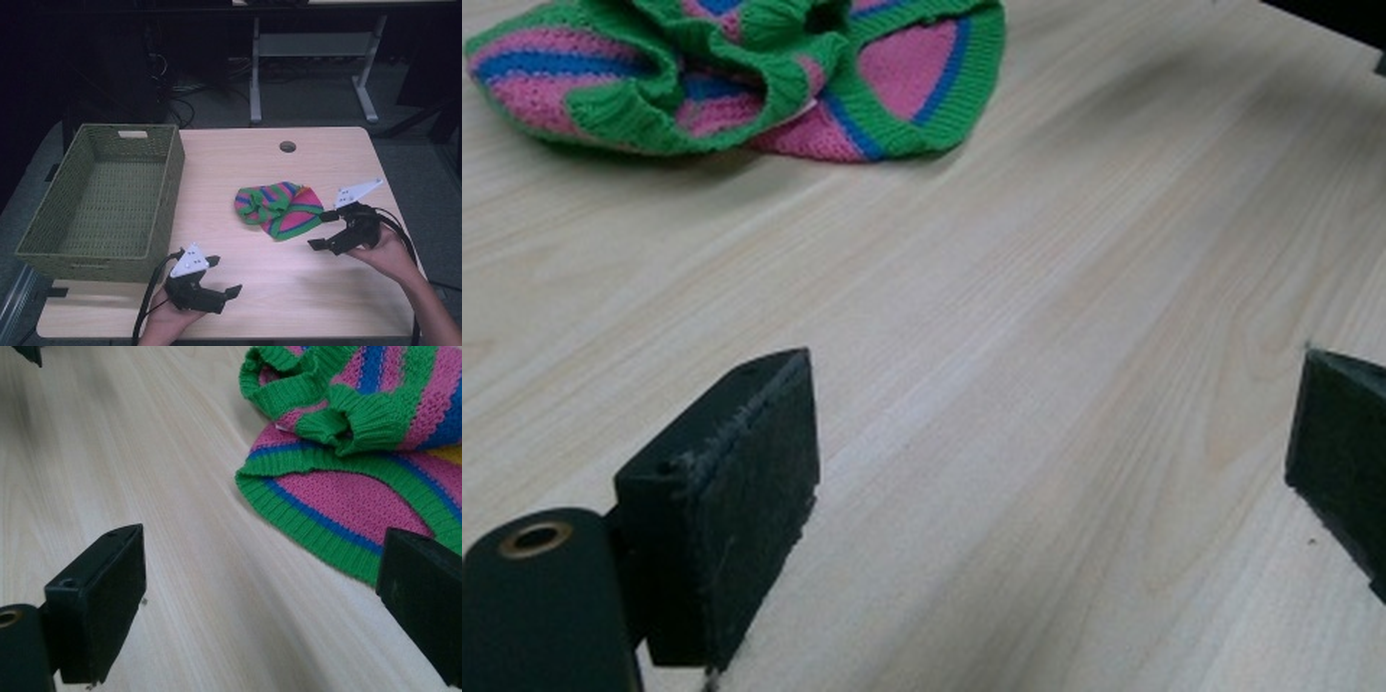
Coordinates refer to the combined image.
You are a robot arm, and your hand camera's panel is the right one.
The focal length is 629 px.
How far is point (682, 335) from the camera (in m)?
0.173
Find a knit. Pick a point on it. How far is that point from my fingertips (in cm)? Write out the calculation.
Where the fingertips would meet: at (1053, 387), depth ≈ 11.4 cm
Knit: at (746, 73), depth ≈ 22.4 cm
Forward = object depth - fingertip depth = 22.4 - 11.4 = 11.0 cm
Right of the fingertips ≈ -10.0 cm
Down from the fingertips ≈ -10.6 cm
Total distance = √(forward² + right² + down²) = √(11.0² + (-10.0)² + (-10.6)²) = 18.3 cm
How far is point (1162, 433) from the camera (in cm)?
17.7
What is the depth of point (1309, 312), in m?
0.220
